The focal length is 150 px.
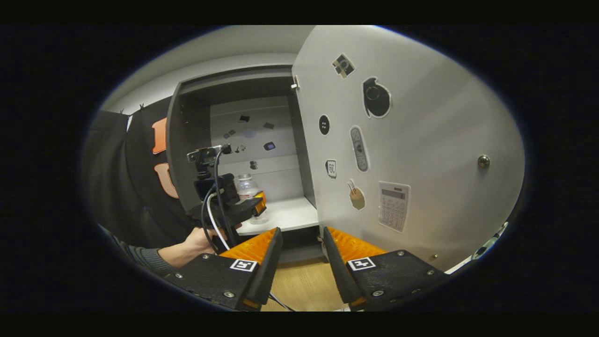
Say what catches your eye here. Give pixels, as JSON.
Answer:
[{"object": "open door", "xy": [421, 141]}, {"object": "cable", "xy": [213, 220]}, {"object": "round knob", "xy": [483, 161]}, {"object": "wooden tabletop", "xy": [300, 285]}]

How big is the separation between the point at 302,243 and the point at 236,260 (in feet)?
1.947

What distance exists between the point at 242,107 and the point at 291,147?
335 mm

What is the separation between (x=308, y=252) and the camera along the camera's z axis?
0.518 m

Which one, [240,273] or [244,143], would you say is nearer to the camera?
[240,273]

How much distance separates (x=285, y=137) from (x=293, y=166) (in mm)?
166

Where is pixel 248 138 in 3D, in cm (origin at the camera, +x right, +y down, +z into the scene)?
(-24.4, -17.9, 65.1)

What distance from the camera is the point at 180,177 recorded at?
1.022 feet

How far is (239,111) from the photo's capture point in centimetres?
61.3

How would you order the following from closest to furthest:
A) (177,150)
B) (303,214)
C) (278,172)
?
(177,150), (303,214), (278,172)

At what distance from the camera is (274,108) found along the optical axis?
2.170ft

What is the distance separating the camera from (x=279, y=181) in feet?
2.373

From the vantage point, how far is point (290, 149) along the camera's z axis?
0.718 metres

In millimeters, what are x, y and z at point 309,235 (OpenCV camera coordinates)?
(43, 340, 646)

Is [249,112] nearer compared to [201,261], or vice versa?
[201,261]

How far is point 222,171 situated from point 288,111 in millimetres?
459

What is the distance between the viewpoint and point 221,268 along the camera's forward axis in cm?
6.2

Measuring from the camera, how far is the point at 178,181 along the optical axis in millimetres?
293
